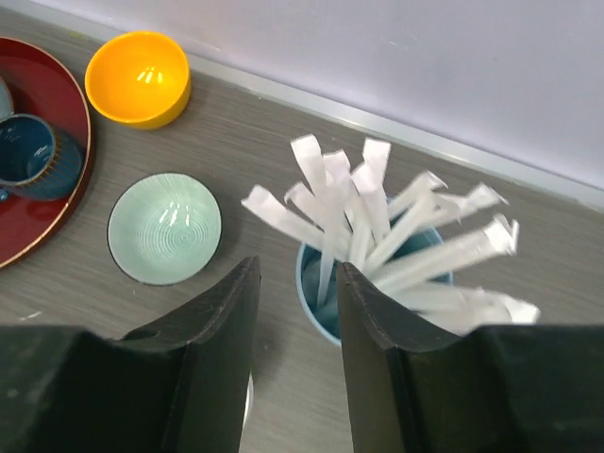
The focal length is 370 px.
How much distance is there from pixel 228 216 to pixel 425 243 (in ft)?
0.759

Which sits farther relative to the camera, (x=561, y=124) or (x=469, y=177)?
(x=469, y=177)

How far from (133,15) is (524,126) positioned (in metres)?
0.478

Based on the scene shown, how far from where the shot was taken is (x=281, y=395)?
14.60 inches

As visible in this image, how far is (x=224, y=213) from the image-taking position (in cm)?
41.6

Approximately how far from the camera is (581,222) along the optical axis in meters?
0.410

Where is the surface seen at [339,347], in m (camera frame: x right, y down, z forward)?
(0.037, 0.125, 0.381)

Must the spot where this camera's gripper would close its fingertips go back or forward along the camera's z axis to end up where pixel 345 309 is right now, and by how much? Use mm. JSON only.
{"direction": "back", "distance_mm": 33}

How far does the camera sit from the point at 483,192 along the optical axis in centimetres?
21.1

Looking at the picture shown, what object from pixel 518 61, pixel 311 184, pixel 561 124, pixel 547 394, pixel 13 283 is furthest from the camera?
pixel 13 283

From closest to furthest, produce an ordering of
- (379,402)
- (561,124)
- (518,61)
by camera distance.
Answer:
(379,402) → (518,61) → (561,124)

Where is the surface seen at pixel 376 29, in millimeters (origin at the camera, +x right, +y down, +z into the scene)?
(68, -183, 342)

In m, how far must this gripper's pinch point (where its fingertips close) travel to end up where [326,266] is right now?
0.119

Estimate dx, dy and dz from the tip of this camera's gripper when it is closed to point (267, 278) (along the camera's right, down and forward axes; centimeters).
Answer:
(-3.6, 3.9, 24.9)

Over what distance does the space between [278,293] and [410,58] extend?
27.2cm

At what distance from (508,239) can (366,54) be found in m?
0.264

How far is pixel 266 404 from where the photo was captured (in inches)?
14.54

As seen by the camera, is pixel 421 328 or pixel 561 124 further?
pixel 561 124

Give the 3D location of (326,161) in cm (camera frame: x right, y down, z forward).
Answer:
(1.3, -3.6, 20.8)

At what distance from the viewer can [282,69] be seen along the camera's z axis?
45.1cm

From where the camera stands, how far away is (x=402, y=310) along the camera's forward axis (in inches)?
3.69

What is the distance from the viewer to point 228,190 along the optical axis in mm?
423

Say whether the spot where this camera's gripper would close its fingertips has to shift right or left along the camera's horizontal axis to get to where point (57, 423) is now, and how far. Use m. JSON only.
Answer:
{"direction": "left", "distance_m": 0.020}

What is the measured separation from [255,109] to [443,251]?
30.9 cm

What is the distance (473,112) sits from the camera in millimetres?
399

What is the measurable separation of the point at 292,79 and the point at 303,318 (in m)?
0.290

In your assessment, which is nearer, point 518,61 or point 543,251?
point 518,61
